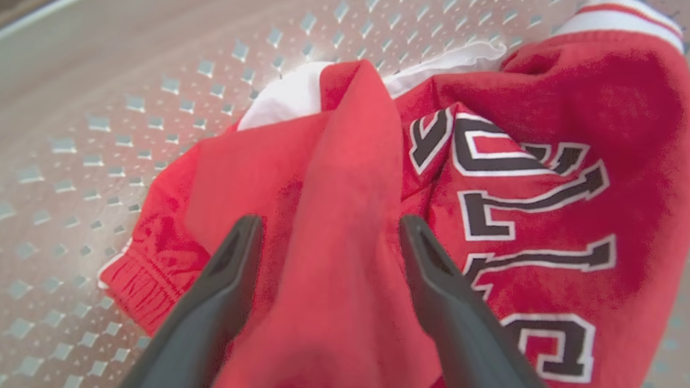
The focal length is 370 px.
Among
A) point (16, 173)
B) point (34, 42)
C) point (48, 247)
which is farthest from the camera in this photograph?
point (48, 247)

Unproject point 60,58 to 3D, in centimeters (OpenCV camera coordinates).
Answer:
(-6.6, -3.2, 8.3)

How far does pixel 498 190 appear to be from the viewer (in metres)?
0.147

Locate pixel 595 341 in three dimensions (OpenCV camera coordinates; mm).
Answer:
(78, 46, 110)

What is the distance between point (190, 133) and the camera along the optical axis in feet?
0.446

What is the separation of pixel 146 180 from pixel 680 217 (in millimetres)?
175

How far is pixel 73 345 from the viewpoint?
130 millimetres

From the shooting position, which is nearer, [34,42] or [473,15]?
[34,42]

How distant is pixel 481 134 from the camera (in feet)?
0.470

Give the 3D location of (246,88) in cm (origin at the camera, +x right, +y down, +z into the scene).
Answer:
(-3.6, -3.9, 13.4)

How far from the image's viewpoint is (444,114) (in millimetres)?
151

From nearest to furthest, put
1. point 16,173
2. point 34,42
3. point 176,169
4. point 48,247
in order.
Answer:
point 34,42 → point 16,173 → point 48,247 → point 176,169

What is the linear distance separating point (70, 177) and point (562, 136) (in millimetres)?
167

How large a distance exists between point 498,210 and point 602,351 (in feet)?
0.206

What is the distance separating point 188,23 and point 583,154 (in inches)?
5.13

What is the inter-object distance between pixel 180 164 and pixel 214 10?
0.221 ft

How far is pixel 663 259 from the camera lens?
3.86 inches

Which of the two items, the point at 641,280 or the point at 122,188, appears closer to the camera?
the point at 641,280

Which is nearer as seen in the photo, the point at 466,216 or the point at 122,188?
the point at 122,188

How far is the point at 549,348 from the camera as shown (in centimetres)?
12.1

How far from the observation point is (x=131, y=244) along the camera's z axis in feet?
0.472

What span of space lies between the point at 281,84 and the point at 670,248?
0.136m

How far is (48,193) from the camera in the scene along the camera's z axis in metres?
0.111
